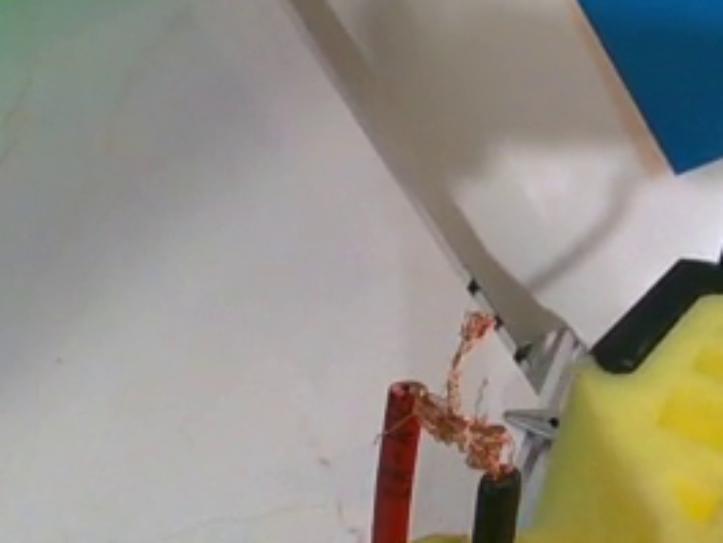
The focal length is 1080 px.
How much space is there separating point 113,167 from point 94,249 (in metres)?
0.042

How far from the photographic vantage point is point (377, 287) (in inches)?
23.64

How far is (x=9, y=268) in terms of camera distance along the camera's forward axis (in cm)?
43.0

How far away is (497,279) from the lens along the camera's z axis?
74.4cm

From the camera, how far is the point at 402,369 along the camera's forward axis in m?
0.595

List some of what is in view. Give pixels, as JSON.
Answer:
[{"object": "black strand", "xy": [489, 533]}]

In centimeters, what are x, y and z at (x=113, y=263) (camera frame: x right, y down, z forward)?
(-10.4, -0.4, 46.8)

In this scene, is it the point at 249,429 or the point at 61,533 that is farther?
the point at 249,429

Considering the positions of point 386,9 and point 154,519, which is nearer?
point 154,519

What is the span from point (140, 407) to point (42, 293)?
0.062 m

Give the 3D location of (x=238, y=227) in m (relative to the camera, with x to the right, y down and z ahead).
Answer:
(-0.059, -0.022, 0.532)

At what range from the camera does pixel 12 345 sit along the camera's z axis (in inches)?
16.60

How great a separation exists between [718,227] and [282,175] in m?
0.287

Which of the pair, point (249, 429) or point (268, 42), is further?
point (268, 42)

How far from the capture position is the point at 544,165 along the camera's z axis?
0.692 meters

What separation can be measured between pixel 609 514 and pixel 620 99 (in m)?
0.570

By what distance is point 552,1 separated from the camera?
62.9 centimetres

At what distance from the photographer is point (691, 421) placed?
11.7cm
